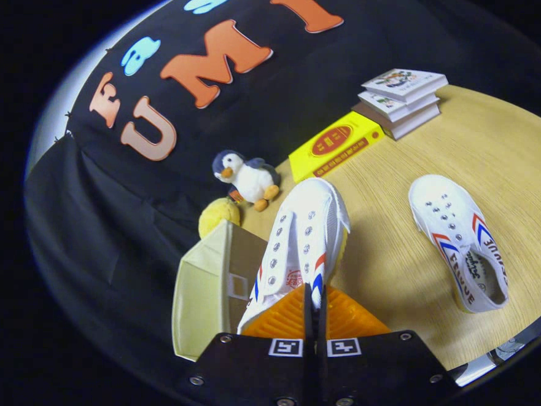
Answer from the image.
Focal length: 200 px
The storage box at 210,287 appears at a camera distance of 41.4 cm.
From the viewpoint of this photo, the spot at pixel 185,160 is 89.7 cm away.
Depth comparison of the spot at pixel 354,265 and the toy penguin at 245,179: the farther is the toy penguin at 245,179.
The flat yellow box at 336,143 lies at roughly 49.8 cm from the camera.
